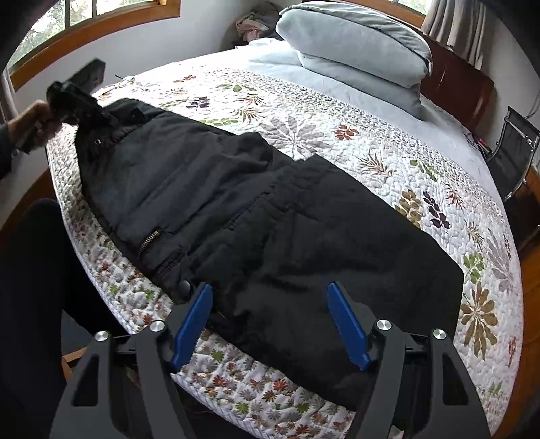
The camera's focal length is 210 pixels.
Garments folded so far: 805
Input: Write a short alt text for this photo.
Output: Dark clothing is spread out on a bed with a leafy, flowered cover while a gripper reaches in from below.
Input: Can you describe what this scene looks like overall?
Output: A bed with a patterned cover fills most of the view, with a dark garment laid across it and pale pillows at the far end. Dark gripper fingers with blue parts come in from the bottom edge, and another gripper is visible at the left. There are windows with wooden frames in the background.
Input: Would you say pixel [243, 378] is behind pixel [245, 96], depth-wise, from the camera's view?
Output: no
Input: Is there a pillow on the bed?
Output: Yes, there are pale pillows at the far end of the bed.
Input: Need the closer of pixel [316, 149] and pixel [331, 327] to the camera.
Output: pixel [331, 327]
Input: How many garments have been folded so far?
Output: 805 garments
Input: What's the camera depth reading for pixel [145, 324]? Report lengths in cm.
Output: 18.1
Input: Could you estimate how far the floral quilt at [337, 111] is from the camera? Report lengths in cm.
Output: 52.7
